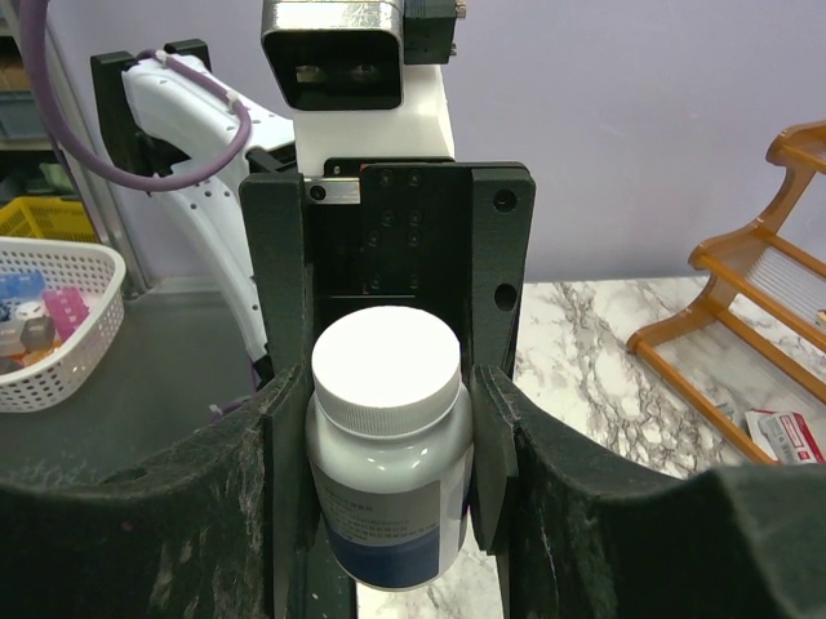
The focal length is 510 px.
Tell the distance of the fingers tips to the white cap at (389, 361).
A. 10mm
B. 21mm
B
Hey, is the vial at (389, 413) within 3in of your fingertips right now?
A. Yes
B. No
A
